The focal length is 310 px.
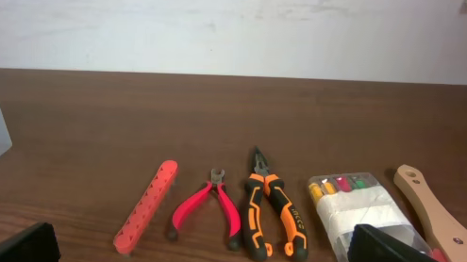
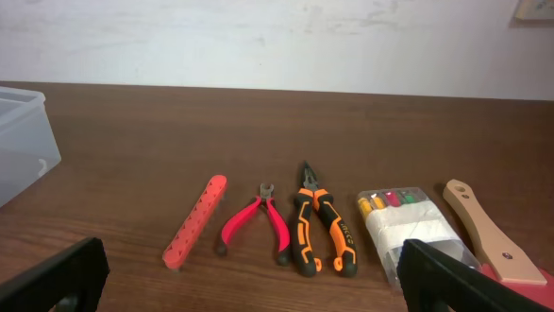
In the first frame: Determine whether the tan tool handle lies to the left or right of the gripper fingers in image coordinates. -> right
